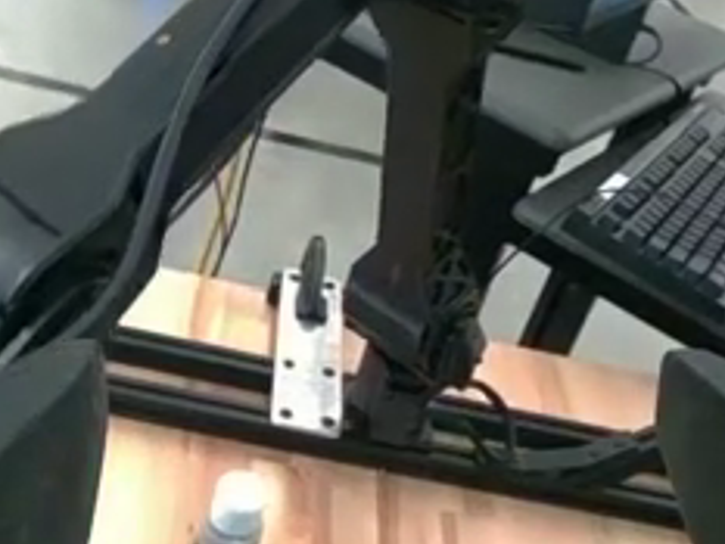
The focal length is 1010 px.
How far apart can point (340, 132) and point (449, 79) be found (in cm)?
249.1

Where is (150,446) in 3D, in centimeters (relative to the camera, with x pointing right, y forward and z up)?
(-14.2, 67.3, -11.6)

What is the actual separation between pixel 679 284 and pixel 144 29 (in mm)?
2730

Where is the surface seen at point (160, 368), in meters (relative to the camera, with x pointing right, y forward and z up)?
(-0.148, 0.730, -0.069)

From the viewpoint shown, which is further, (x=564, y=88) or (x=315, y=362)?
(x=564, y=88)

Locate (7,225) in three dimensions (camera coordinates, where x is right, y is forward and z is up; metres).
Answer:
(-0.118, 0.328, 0.016)

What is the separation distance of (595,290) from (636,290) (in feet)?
0.131

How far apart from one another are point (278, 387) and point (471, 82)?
297 mm

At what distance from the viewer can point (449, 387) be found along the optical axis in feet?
2.291

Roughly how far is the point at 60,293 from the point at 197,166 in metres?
0.072

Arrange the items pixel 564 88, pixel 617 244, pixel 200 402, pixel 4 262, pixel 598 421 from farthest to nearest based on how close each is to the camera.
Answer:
1. pixel 564 88
2. pixel 617 244
3. pixel 598 421
4. pixel 200 402
5. pixel 4 262

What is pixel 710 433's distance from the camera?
0.100 meters

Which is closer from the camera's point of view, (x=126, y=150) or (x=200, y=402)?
(x=126, y=150)

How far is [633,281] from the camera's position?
3.003ft

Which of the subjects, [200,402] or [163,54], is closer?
[163,54]

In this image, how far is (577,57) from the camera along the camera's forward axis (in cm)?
112.3

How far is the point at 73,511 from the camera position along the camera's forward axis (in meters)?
0.096

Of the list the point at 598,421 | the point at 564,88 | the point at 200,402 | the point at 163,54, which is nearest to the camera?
the point at 163,54

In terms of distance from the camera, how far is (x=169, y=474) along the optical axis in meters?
0.657

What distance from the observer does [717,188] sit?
1066 millimetres

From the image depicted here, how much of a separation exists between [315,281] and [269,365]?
0.099 meters

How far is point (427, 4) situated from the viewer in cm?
46.5

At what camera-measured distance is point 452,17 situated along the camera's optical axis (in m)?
0.479
